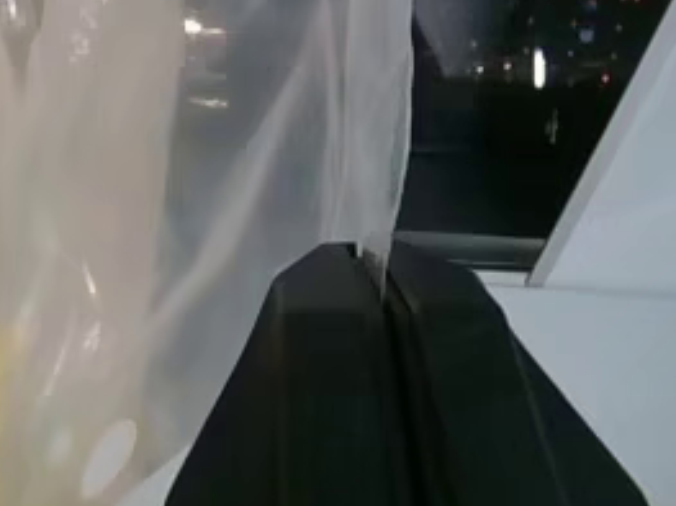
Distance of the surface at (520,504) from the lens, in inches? 2.6 inches
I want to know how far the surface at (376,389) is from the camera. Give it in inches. 2.9 inches
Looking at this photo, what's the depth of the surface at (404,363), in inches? 3.0 inches
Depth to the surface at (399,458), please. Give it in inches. 2.9 inches
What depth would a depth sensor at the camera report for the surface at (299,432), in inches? 2.7 inches
